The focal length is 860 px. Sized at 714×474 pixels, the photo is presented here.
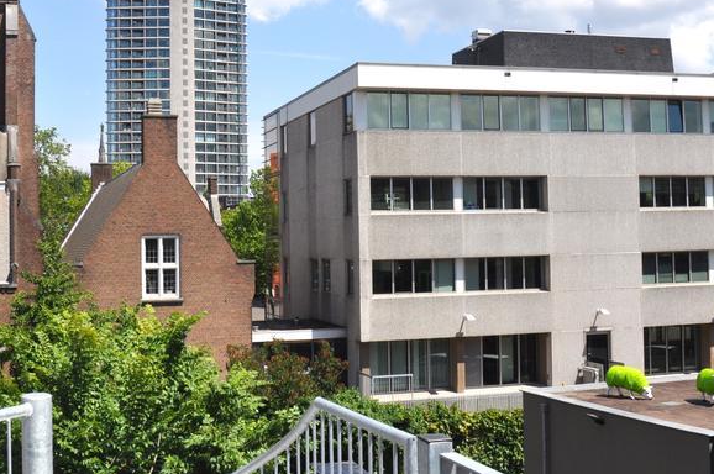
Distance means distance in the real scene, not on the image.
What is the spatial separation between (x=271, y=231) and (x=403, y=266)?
2854 cm

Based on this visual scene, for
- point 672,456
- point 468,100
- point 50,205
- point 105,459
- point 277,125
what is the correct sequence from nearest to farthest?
point 105,459 → point 672,456 → point 468,100 → point 277,125 → point 50,205

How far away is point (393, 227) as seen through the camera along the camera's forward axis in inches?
1300

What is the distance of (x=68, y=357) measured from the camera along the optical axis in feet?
33.6

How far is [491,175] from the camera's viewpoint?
3470 cm

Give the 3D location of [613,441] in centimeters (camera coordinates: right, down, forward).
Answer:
(423, 340, 1507)

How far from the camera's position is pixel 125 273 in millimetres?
26964

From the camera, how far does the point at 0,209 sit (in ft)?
108

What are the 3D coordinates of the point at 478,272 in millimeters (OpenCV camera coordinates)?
(4719, 1369, 34667)

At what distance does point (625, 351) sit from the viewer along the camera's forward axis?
3651cm

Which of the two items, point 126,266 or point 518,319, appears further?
point 518,319

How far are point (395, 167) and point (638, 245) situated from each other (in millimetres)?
11017

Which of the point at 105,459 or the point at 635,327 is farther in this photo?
the point at 635,327

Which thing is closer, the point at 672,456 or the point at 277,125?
the point at 672,456

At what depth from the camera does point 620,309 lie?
36.5m

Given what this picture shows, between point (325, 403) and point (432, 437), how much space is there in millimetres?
1150

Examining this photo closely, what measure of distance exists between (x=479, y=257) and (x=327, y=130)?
8035mm

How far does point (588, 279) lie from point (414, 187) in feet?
26.9

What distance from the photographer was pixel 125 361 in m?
10.3

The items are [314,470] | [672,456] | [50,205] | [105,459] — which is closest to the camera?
[314,470]

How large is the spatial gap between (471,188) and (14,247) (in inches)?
713

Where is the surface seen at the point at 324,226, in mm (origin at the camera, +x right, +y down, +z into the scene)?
(-1411, -449, 36361)

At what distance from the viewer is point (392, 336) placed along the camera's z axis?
32835mm
